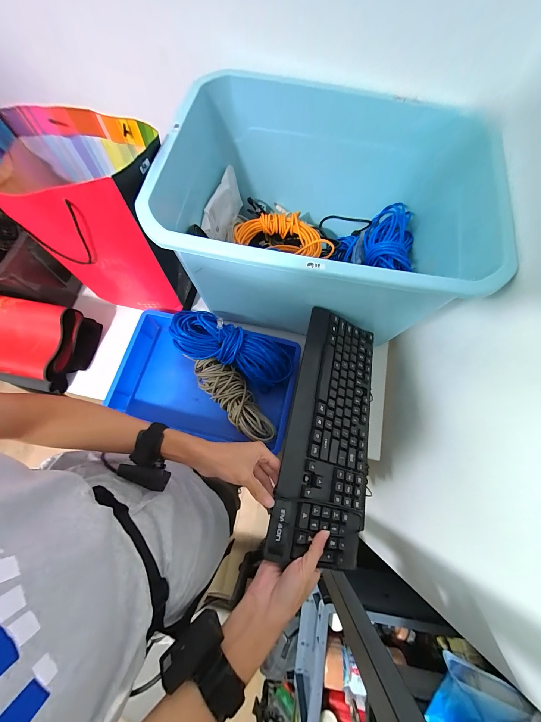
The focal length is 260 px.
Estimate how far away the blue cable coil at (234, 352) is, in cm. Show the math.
Endpoints: (171, 319), (291, 374)
Real size: about 32.4 cm
Size in the image = sqrt((291 - 171)^2 + (374 - 319)^2) = 132 px
Depth = focal length * real size / size in the image = 260 * 32.4 / 132 = 63.8 cm
